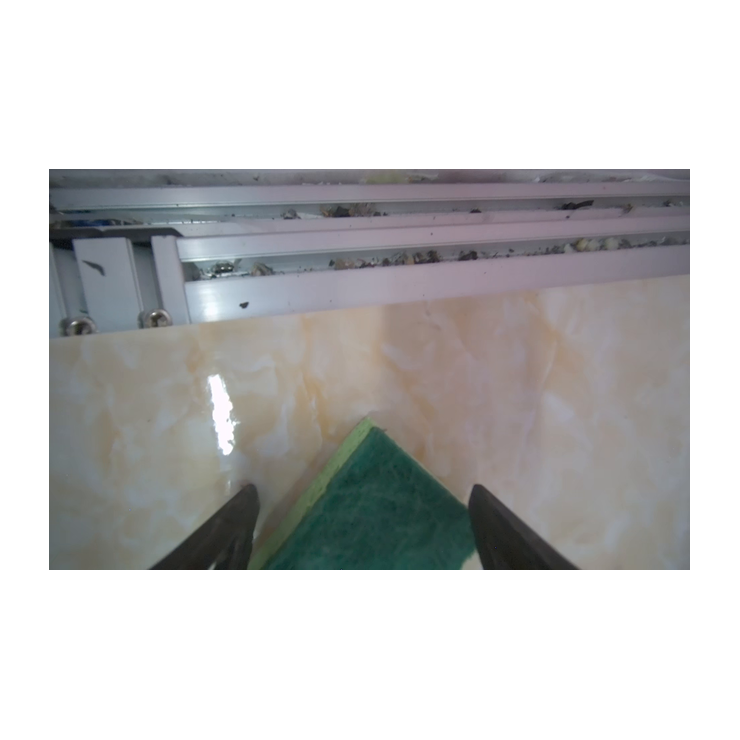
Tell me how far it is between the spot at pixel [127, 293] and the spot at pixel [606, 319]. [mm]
Approximately 225 millimeters.

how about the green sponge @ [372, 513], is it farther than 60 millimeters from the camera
Yes.

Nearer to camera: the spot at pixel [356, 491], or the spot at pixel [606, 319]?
The spot at pixel [356, 491].

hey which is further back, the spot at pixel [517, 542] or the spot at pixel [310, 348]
The spot at pixel [310, 348].

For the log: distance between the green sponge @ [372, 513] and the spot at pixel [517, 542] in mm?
Approximately 45 millimeters.

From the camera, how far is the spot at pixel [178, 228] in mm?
Approximately 96 millimeters.

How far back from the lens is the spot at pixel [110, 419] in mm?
Approximately 84 millimeters.

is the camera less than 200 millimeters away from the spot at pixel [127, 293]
Yes.

